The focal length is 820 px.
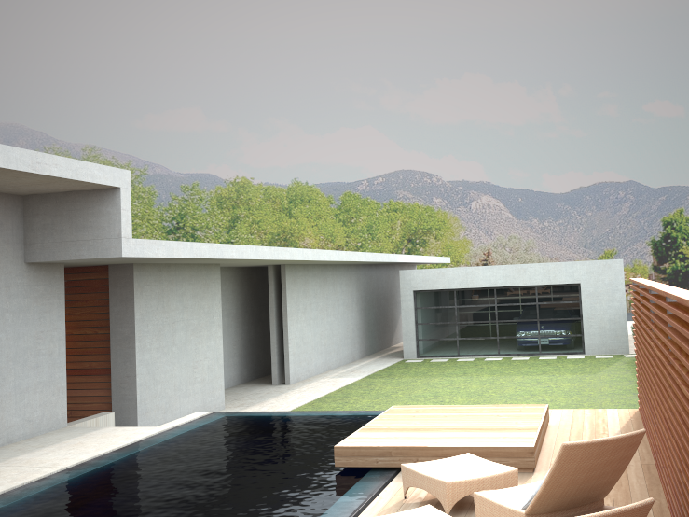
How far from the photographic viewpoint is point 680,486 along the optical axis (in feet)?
17.8

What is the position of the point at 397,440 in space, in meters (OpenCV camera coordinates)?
(0.55, 1.87, 8.55)

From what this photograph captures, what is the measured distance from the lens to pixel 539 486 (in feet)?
18.5

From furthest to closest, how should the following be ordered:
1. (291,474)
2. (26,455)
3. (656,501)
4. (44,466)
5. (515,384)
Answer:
1. (515,384)
2. (26,455)
3. (44,466)
4. (291,474)
5. (656,501)

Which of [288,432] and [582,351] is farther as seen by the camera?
[582,351]

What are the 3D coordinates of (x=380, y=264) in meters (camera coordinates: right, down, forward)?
(1.31, 0.21, 29.56)

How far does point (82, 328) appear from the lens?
47.9 feet

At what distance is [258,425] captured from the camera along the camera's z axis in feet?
37.6

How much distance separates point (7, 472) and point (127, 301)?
5.02 metres

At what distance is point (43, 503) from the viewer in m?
7.90

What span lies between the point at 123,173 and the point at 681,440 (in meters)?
8.09

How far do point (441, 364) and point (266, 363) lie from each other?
5034 mm

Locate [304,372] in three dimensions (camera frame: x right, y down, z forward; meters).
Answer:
(-1.03, 2.96, 21.68)

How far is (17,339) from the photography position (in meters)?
11.2

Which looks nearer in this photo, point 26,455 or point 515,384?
point 26,455

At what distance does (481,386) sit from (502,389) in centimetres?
72

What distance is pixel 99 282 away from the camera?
1451cm

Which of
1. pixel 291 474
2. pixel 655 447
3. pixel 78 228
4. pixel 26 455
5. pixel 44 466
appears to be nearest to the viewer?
pixel 655 447

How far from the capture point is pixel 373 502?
719 cm

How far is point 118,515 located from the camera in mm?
7313

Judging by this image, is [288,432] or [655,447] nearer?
[655,447]

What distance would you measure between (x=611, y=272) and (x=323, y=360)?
8.87 meters

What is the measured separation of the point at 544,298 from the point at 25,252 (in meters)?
17.0
